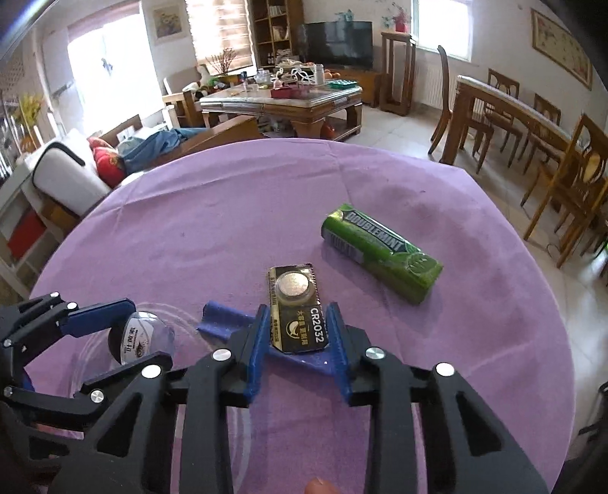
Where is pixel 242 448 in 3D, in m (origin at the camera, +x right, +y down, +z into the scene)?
(-0.030, 0.103, 0.090)

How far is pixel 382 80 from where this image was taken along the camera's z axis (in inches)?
82.14

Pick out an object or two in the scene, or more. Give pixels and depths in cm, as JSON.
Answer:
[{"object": "capsule", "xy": [141, 338], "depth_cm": 10.5}]

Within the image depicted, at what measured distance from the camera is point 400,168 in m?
0.22

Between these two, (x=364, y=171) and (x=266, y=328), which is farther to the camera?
(x=364, y=171)

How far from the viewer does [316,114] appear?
133.3cm

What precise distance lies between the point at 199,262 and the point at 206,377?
0.389 ft

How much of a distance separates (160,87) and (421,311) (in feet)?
11.87

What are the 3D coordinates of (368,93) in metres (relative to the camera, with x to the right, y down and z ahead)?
(0.845, -1.951, 2.265)

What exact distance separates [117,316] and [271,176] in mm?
184

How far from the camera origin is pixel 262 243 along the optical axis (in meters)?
0.17

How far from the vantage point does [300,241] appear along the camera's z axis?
17.2cm

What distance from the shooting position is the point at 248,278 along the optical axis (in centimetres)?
15.7

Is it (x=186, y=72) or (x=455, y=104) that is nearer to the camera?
(x=455, y=104)

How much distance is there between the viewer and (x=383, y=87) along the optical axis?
213.9 cm

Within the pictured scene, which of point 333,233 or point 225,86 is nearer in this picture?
point 333,233

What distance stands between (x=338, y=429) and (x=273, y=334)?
0.07 m

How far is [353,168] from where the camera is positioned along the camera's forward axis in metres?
0.22
